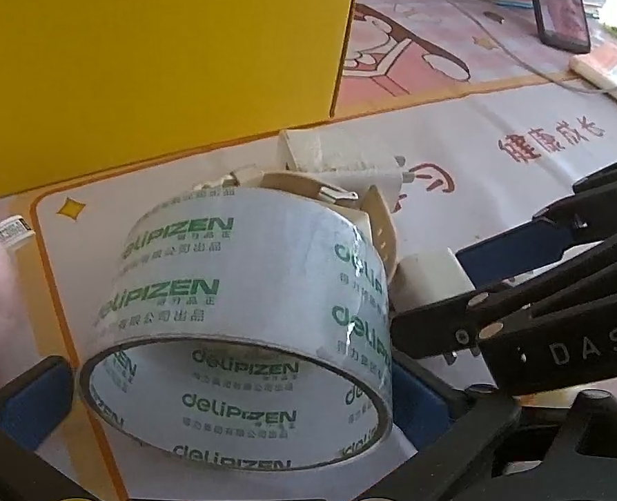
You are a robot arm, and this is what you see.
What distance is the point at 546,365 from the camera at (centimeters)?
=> 11 cm.
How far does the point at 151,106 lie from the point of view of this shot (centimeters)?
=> 23 cm.
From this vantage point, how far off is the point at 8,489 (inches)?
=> 2 in.
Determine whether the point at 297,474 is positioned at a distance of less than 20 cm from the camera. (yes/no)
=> Yes.
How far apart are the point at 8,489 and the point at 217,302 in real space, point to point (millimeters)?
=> 51 mm.
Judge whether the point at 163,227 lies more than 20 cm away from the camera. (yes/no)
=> No.
